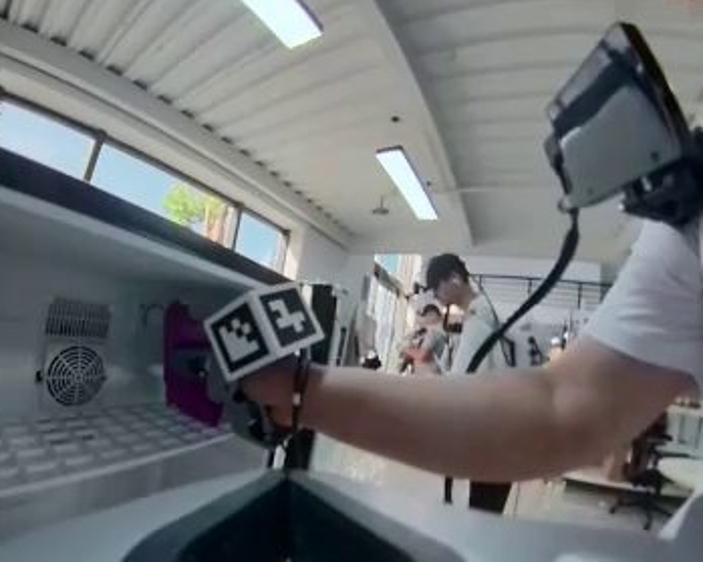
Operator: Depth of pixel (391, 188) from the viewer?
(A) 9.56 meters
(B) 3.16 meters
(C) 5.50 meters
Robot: B
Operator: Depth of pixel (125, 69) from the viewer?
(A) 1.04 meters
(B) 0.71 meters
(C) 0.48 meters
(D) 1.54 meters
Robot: D
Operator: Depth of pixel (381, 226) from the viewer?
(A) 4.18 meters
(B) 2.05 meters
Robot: A
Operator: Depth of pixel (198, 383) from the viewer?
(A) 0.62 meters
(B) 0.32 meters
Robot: B
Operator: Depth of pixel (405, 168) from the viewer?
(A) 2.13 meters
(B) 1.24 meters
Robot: A
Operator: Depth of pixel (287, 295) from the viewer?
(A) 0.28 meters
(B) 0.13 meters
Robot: A
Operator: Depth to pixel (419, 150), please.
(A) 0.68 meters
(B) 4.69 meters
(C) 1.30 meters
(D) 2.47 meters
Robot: D
